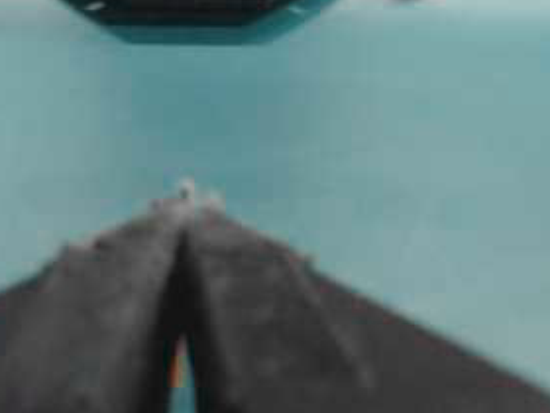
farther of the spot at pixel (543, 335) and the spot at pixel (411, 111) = the spot at pixel (411, 111)
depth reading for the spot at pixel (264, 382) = 99 mm
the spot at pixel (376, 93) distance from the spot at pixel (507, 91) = 78 mm
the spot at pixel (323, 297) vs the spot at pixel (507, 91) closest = the spot at pixel (323, 297)
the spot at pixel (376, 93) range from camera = 735 mm
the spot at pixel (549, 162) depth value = 677 mm
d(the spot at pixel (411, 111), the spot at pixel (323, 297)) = 606 mm
